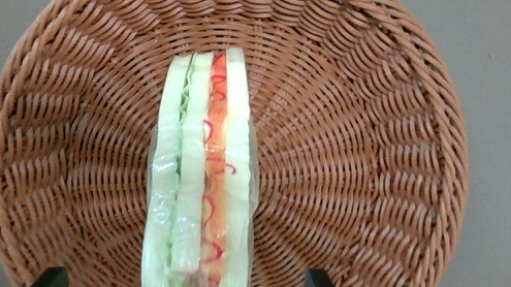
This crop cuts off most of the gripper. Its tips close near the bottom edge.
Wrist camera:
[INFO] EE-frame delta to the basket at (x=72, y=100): Left: 3.4 in; up: 2.6 in; forward: 4.7 in.
